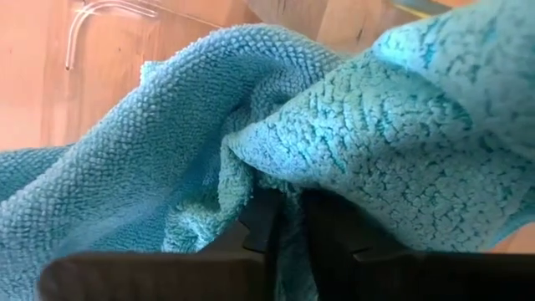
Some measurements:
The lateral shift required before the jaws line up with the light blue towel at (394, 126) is 2.2 cm to the right.
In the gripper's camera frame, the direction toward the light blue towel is up.
